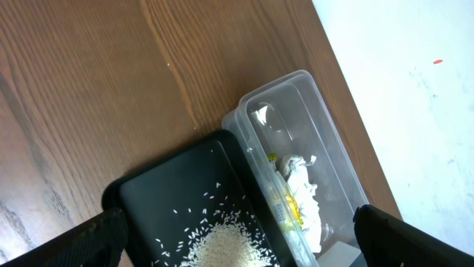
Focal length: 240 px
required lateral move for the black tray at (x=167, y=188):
left
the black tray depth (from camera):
13 in
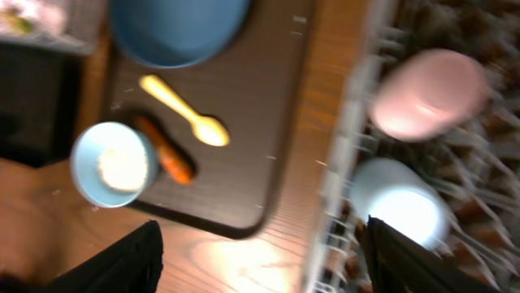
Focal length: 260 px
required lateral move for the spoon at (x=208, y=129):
left
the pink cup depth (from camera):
8 in
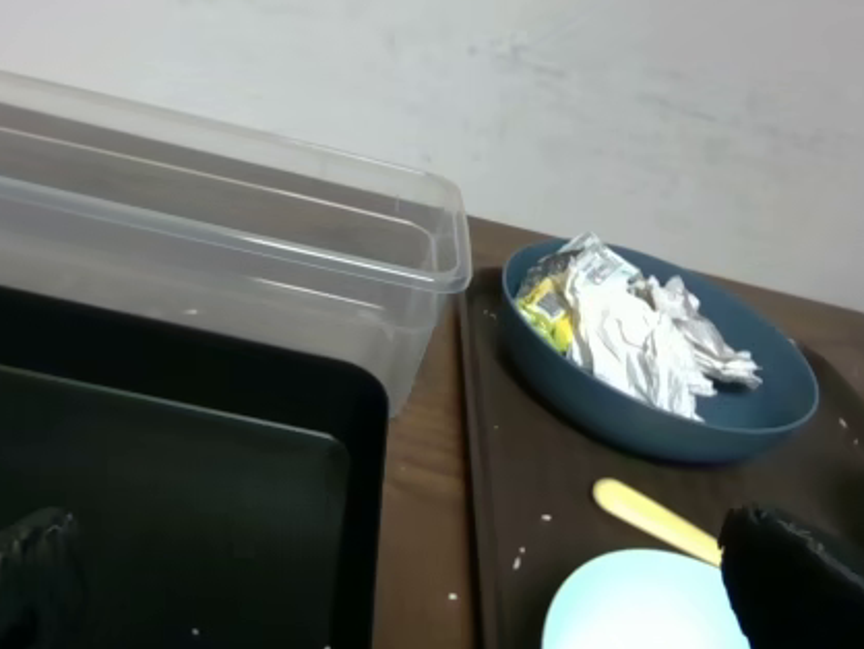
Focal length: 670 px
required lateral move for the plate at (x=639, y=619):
right
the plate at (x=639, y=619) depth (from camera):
10 in
